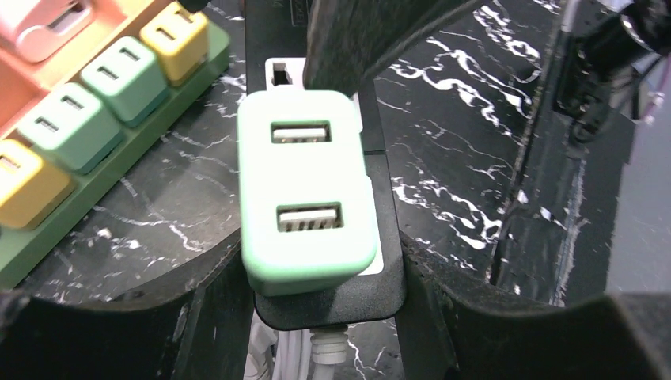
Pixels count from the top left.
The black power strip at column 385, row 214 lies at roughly 11.5 cm from the camera.
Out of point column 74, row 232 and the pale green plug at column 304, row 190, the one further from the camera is point column 74, row 232.
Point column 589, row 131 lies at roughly 39.7 cm from the camera.
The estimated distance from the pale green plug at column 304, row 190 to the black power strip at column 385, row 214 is 5.6 cm.
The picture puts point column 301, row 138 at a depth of 7.1 cm.
